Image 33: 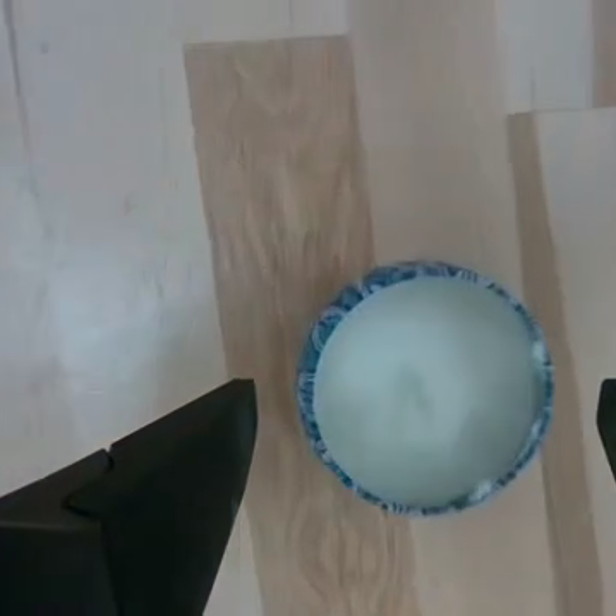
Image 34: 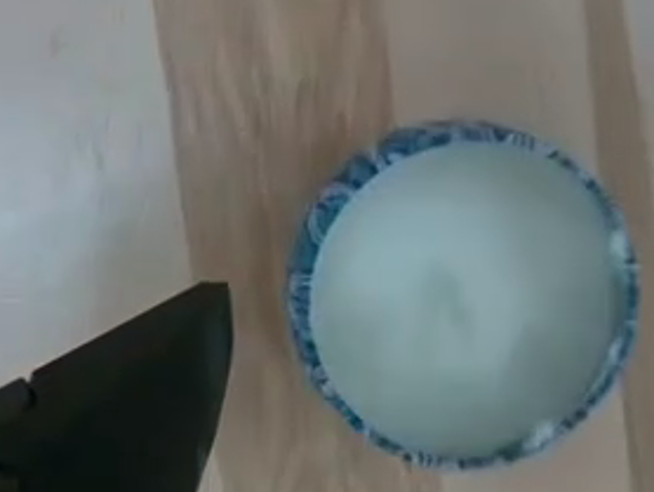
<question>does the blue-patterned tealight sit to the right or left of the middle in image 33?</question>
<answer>right</answer>
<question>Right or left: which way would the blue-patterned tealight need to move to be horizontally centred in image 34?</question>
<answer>left</answer>
